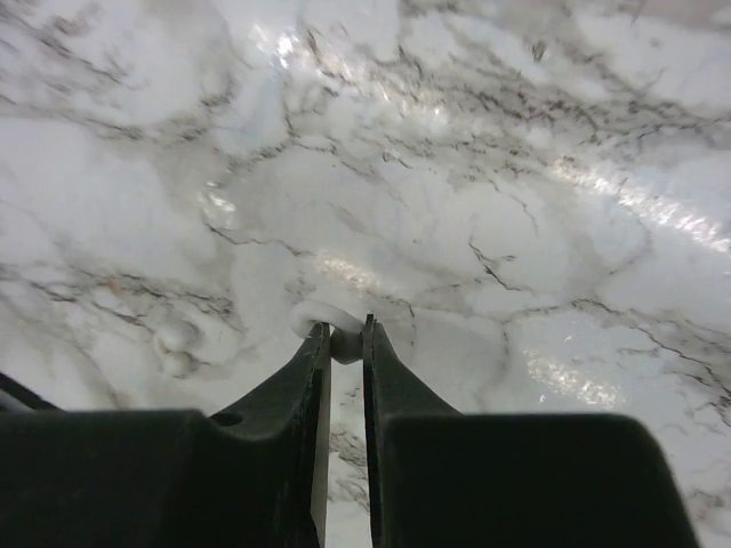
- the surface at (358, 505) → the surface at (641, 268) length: 175 mm
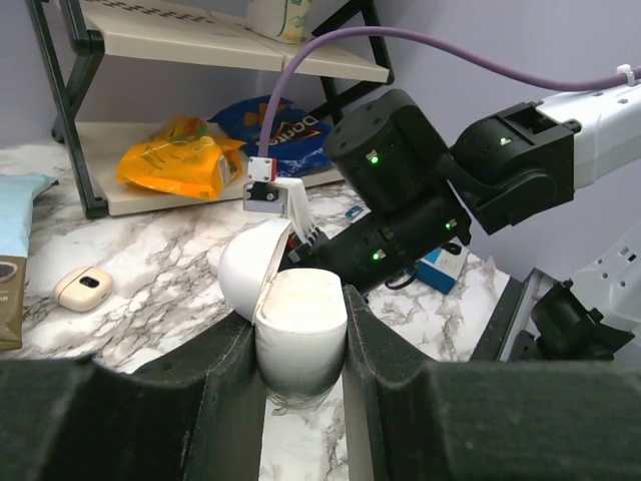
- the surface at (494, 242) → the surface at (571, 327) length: 376 mm
